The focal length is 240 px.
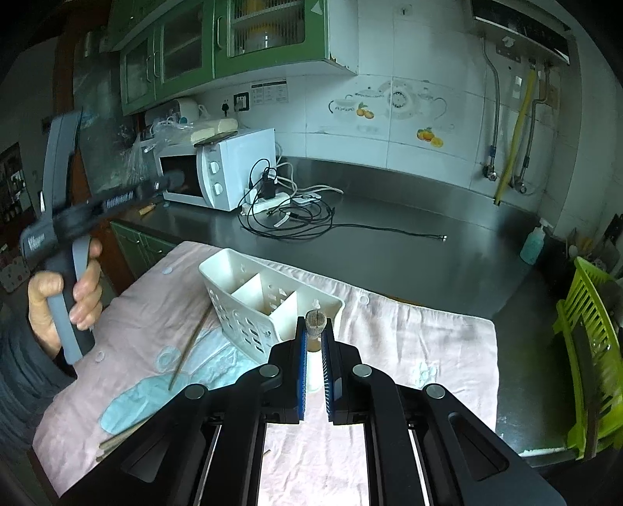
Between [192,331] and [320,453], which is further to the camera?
[192,331]

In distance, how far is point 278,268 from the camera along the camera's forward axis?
52.0cm

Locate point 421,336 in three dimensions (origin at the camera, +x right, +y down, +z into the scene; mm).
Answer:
(191, 124, 372)

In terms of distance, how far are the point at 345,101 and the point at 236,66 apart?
413 mm

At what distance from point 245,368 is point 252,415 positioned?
314 mm

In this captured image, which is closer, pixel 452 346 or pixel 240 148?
pixel 452 346

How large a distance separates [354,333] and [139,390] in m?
0.379

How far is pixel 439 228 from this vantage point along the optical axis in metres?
0.710

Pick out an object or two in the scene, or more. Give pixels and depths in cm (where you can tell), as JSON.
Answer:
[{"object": "wooden-handled utensil", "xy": [315, 320]}, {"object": "white caddy", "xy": [249, 273], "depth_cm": 33.0}]

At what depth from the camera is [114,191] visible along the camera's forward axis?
0.126 metres

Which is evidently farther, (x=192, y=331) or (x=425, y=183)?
(x=425, y=183)

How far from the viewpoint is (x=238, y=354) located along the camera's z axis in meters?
0.353

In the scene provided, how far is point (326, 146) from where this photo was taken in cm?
86.2

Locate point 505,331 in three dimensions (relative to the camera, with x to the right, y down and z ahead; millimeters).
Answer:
(417, 144, 373)

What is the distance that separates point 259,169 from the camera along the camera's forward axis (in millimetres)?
820

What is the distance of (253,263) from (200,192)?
0.618 metres

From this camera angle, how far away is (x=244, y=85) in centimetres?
80.4

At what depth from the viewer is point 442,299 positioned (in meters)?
0.464
